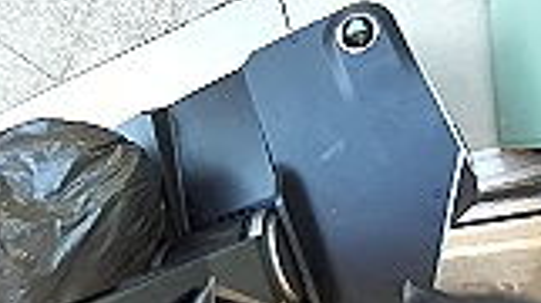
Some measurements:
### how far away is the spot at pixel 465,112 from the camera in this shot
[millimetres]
About 609 mm.

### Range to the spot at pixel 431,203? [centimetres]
Roughly 35.8 cm from the viewpoint.

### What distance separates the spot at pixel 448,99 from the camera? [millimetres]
Maybe 620 mm.

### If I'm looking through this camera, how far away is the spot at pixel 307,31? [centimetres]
The spot at pixel 307,31 sits about 44.2 cm away.

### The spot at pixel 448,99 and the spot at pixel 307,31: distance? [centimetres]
Straight line: 36.5 cm.

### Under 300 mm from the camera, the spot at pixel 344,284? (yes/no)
no

